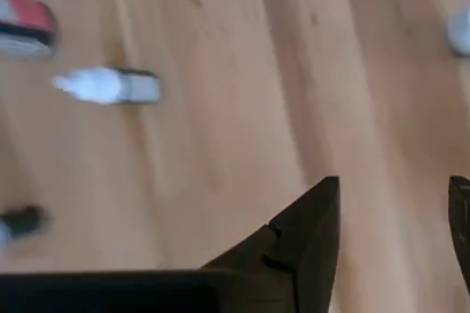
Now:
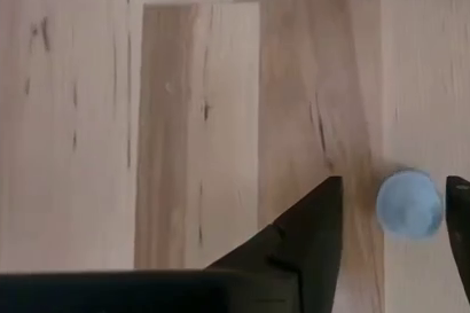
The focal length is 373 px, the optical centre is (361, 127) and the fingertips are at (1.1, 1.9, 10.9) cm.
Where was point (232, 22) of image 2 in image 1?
out of view
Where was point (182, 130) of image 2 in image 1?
[301, 38]
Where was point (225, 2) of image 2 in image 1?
out of view
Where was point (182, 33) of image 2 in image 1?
out of view
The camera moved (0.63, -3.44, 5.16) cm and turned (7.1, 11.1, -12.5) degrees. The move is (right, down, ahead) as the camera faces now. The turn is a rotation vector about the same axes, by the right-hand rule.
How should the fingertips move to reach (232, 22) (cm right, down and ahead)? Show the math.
Match in image 1: out of view, so can't triangulate
Depth ~ 14.0 cm
Right of the camera = (x - centre x) * depth / focal length = (232 - 361) * 14.0 / 373 = -4.8 cm
Down from the camera = (y - centre y) * depth / focal length = (22 - 127) * 14.0 / 373 = -3.9 cm
Offset = (right, down, depth) - fingertips = (-4.8, -3.9, 14.0) - (1.1, 1.9, 10.9) = (-5.9, -5.8, 3.1) cm
Between the fingers? no
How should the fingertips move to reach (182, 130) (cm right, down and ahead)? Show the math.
Match in image 1: (301, 38)
Lens distortion: small
With the camera's turn undone = (301, 38) rotated by (-7.1, -11.1, 12.5) degrees = (243, 64)
Shift in y = 64 - 130 = -66 px
Pixels from centre = 64 - 127 = -63 px
Depth = (focal length * move down - pixels from centre * move ahead) / shift = (373 * (-3.44) - (-63) * 5.16) / (-66) = (-1283.12 - (-325.08)) / (-66) = -958.04 / (-66) = 14.5 cm
Right of the camera = (x - centre x) * depth / focal length = (182 - 361) * 14.5 / 373 = -7.0 cm
Down from the camera = (y - centre y) * depth / focal length = (130 - 127) * 14.5 / 373 = 0.1 cm
Offset = (right, down, depth) - fingertips = (-7.0, 0.1, 14.5) - (1.1, 1.9, 10.9) = (-8.1, -1.8, 3.6) cm
Between the fingers? no
